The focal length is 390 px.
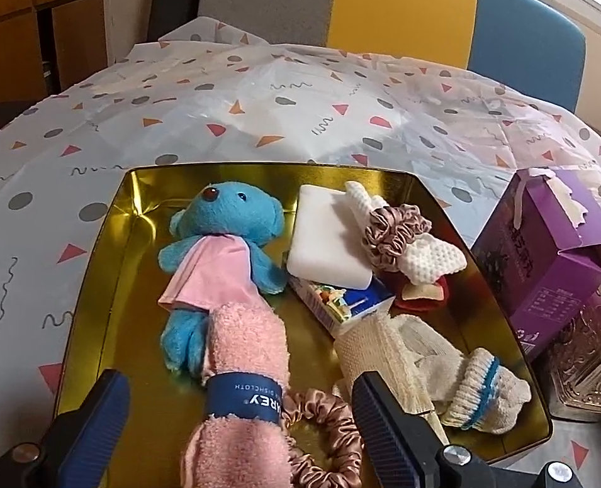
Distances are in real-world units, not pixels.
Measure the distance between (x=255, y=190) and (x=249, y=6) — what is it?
874 mm

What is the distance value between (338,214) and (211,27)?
2.923ft

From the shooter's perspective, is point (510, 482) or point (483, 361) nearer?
point (510, 482)

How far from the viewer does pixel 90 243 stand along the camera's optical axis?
12.13 inches

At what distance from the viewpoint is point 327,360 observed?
252mm

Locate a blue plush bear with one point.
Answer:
(224, 226)

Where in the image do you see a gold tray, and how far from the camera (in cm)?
(117, 284), 27.5 cm

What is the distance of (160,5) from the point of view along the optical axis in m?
0.978

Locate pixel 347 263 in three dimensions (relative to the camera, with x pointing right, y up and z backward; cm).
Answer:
(3.1, -1.2, -25.6)

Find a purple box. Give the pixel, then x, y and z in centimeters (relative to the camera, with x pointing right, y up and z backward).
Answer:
(544, 259), at (16.2, -0.7, -21.7)

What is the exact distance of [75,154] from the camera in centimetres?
41.3

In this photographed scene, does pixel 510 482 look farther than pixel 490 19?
No

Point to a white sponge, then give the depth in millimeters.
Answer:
[326,238], 267 millimeters

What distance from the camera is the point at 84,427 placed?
7.3cm

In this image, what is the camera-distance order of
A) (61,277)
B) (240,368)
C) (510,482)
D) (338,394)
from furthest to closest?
(61,277) > (338,394) > (240,368) > (510,482)

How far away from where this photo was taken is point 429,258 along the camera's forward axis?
23.7 centimetres

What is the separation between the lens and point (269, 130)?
0.477 m

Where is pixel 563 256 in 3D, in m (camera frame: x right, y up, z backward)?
(0.168, -0.004, -0.204)

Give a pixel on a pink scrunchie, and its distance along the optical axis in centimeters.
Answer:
(326, 452), 20.4 centimeters

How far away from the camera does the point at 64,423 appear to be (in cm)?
7.2

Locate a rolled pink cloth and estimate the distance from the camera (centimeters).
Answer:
(243, 385), 18.8 centimeters

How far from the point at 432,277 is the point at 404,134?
41.4 cm

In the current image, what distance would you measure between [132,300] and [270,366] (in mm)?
129
